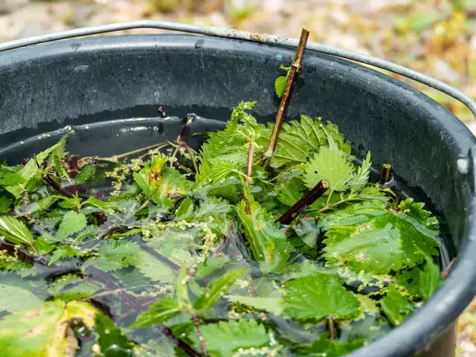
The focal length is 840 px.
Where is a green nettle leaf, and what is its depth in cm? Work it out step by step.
Location: (379, 244)
Edge pixels: (326, 244), (437, 242)
Size in pixels = √((437 - 326)² + (244 - 242)²) = 111 px
True size ≈ 6.0 cm
Distance = focal length · true size / size in pixels = 840 · 6.0 / 111 = 45.4 cm
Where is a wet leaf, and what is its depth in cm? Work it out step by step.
Location: (318, 298)
Edge pixels: (283, 295), (359, 303)
Size in pixels = √((359 - 283)² + (303 - 295)²) = 76 px
True size ≈ 3.8 cm
Distance = focal length · true size / size in pixels = 840 · 3.8 / 76 = 42.0 cm
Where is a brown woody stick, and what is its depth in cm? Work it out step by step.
Location: (286, 98)
Edge pixels: (264, 165), (306, 30)
Size in pixels = √((306 - 264)² + (165 - 30)²) = 141 px
True size ≈ 8.8 cm
Distance = focal length · true size / size in pixels = 840 · 8.8 / 141 = 52.4 cm
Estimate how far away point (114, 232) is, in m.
0.478
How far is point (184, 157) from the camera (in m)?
0.551
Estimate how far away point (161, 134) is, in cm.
56.4
